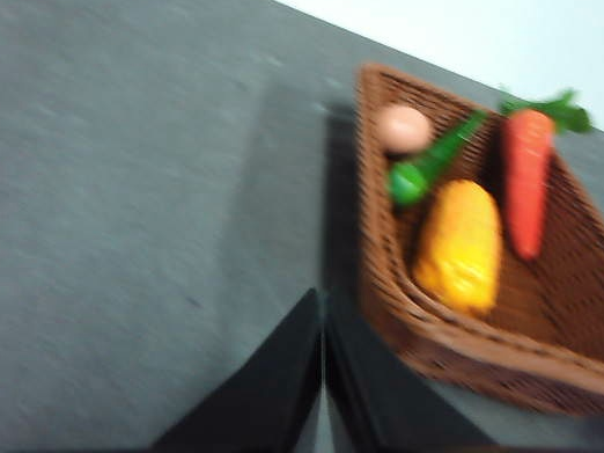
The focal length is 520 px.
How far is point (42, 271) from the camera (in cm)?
24.5
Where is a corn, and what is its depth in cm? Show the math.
Pixel: (459, 245)
Edges: (421, 240), (502, 250)
Size in the image = √((502 - 421)² + (250 - 240)²) = 82 px
Real size ≈ 5.1 cm
Distance = focal length × real size / size in the image = 520 × 5.1 / 82 = 32.3 cm
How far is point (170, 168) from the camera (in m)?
0.343
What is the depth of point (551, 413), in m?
0.297
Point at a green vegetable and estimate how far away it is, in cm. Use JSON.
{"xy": [431, 162], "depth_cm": 40.7}
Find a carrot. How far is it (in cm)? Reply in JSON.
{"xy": [525, 182], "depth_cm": 42.7}
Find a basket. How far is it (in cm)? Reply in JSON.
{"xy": [499, 362], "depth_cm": 22.8}
